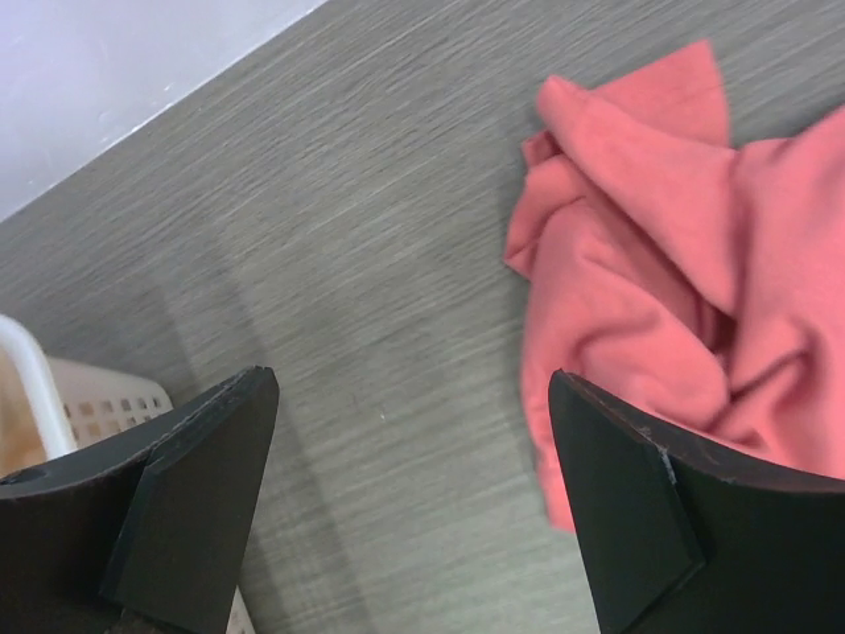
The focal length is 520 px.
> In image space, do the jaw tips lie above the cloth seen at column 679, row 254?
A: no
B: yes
A
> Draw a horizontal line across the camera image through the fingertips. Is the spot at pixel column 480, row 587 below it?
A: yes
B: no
A
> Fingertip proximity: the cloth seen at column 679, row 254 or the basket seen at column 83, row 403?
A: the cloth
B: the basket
A
